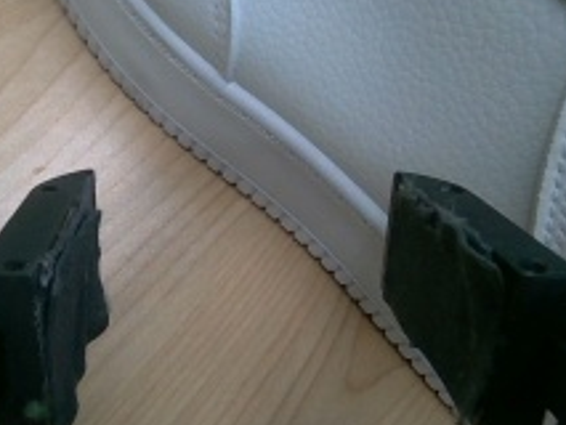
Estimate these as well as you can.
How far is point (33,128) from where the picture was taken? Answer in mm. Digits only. 141
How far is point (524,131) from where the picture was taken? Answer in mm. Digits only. 105
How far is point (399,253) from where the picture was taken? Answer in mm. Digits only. 99
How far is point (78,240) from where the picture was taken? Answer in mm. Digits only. 82
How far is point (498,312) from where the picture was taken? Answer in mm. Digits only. 76
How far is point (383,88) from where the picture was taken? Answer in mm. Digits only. 118
